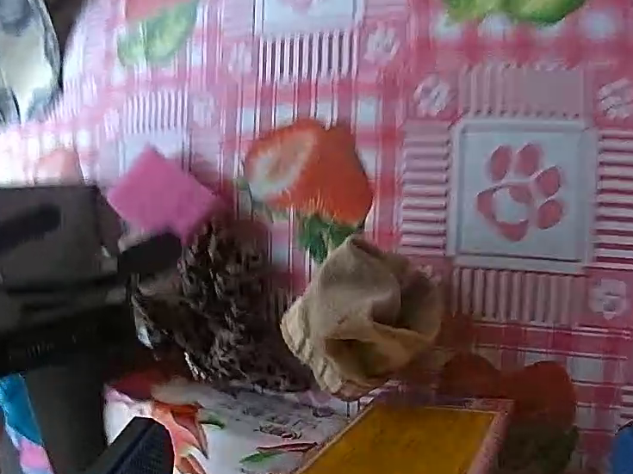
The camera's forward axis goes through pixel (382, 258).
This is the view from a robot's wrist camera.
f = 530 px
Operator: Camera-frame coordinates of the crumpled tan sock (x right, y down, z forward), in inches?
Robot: -0.4, 0.9, 9.0
